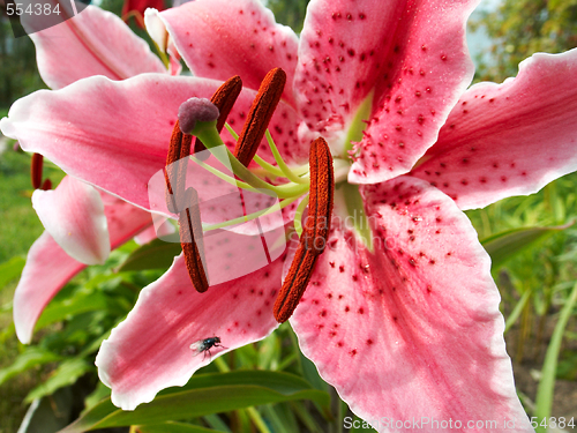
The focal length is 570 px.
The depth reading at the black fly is 13 cm.
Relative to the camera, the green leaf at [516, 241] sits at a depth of 17 cm.
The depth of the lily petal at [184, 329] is 13 cm.
